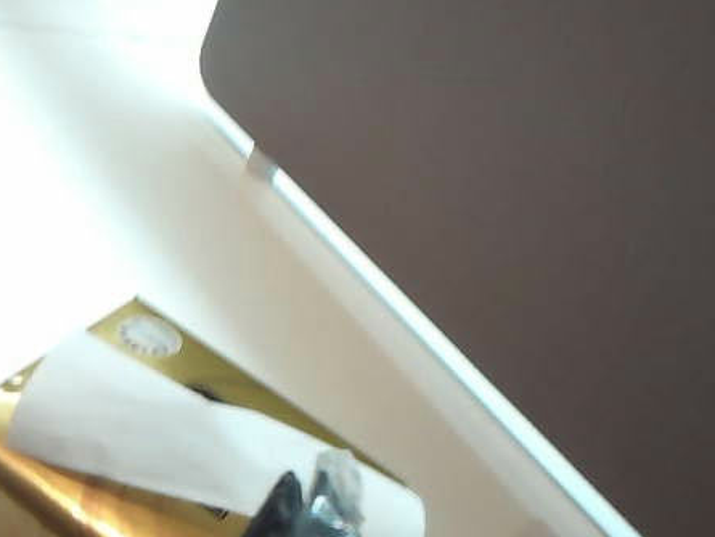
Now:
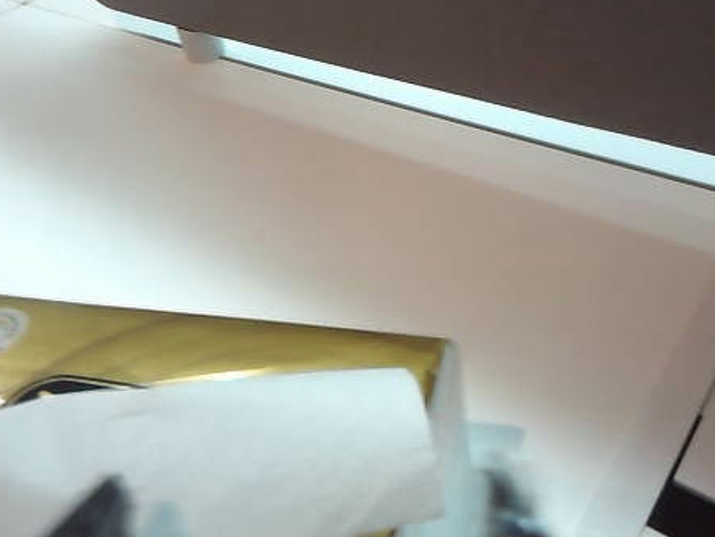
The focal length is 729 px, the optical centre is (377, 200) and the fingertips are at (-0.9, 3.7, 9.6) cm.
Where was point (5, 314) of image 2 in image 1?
[167, 329]
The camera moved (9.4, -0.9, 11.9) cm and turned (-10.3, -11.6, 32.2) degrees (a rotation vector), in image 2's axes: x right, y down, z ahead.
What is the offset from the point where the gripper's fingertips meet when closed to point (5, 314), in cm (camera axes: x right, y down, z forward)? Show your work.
Match in image 1: (167, 329)
Lens distortion: small
Corrected for the turn = (167, 329) rotated by (10.3, 11.6, -32.2) degrees = (376, 249)
Shift in x = 376 - 5 = 371 px
Pixels from centre = 376 - 377 = -1 px
Depth = (focal length * move right - pixels from centre * move ahead) / shift = (729 * 9.4 - (-1) * 11.9) / 371 = (6852.6 - (-11.9)) / 371 = 6864.5 / 371 = 18.5 cm
Right of the camera = (x - centre x) * depth / focal length = (5 - 377) * 18.5 / 729 = -9.4 cm
Down from the camera = (y - centre y) * depth / focal length = (314 - 200) * 18.5 / 729 = 2.9 cm
Offset = (right, down, depth) - fingertips = (-9.4, 2.9, 18.5) - (-0.9, 3.7, 9.6) = (-8.5, -0.8, 8.9) cm
Between the fingers? no
